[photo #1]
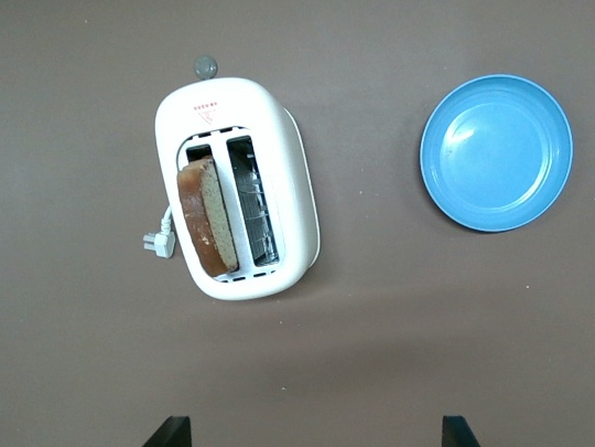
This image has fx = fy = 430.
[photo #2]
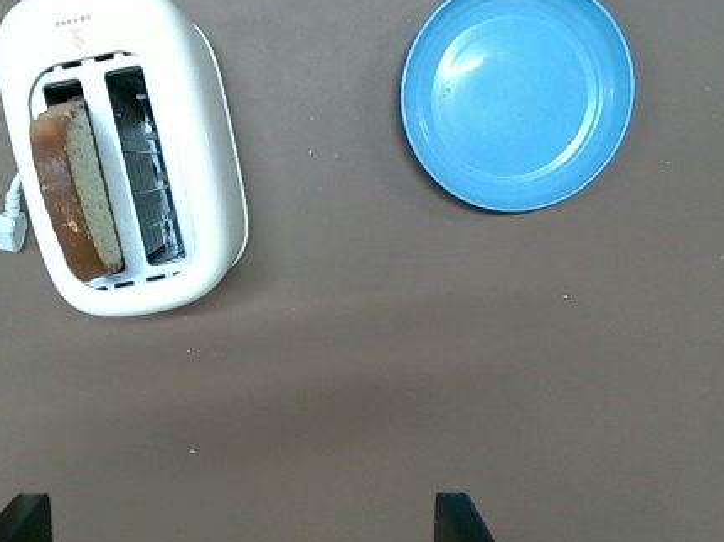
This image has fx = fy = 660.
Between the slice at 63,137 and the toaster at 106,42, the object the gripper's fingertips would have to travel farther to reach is the toaster.
